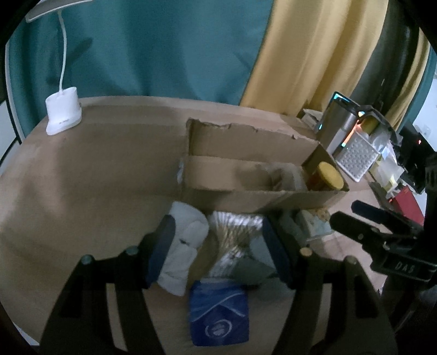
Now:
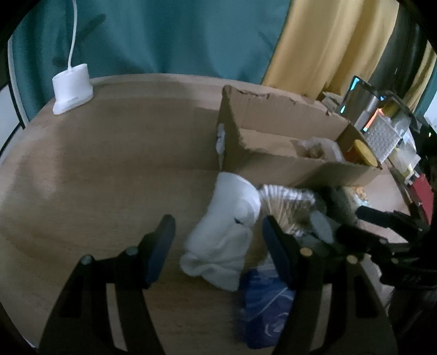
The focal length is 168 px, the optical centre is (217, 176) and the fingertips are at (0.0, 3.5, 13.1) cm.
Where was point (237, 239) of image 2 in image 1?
[182, 256]
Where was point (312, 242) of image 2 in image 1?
[249, 263]
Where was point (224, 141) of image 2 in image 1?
[182, 173]
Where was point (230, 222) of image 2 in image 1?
[177, 243]
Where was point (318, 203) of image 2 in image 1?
[264, 228]
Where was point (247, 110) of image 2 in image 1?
[210, 140]
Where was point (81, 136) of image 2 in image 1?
[70, 159]
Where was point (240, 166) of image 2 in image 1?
[192, 196]
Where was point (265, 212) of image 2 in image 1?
[213, 235]
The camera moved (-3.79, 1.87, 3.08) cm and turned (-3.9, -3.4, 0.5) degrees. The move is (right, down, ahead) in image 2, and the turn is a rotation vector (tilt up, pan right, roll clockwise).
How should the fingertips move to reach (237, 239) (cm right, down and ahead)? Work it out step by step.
In image 1: (182, 256)
Lens distortion: too large to triangulate
Depth ≈ 11.7 cm
Right of the camera ≈ 1.5 cm
Down from the camera ≈ 4.6 cm
From the fingertips = (right, down, depth) - fingertips = (1.5, 4.6, 11.7) - (0.0, 3.5, 13.1) = (1.5, 1.1, -1.4) cm
If I closed now, would that point be between the fingertips? yes
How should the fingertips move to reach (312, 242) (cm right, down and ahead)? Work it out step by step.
In image 1: (249, 263)
Lens distortion: too large to triangulate
Depth ≈ 11.4 cm
Right of the camera ≈ 7.8 cm
Down from the camera ≈ 5.4 cm
From the fingertips = (right, down, depth) - fingertips = (7.8, 5.4, 11.4) - (0.0, 3.5, 13.1) = (7.8, 1.9, -1.7) cm
If I closed now, would that point be between the fingertips? no
